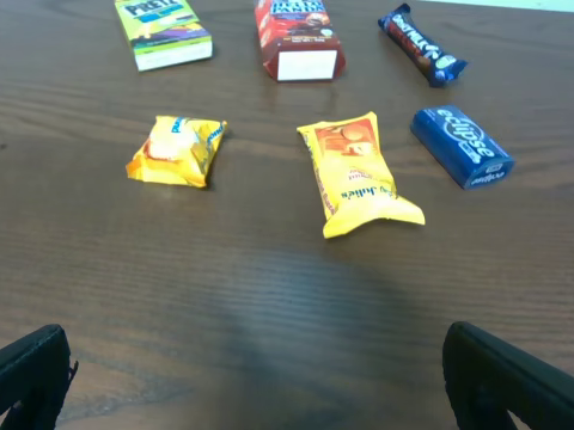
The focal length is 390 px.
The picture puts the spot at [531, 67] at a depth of 446 mm.
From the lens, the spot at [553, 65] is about 452 mm away.
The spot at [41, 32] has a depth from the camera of 408 mm.
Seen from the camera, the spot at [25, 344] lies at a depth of 76 mm.
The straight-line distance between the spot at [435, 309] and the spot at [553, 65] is 366 mm.
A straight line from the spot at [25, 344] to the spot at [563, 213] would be 348 mm long.
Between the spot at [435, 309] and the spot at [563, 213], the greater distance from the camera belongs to the spot at [563, 213].
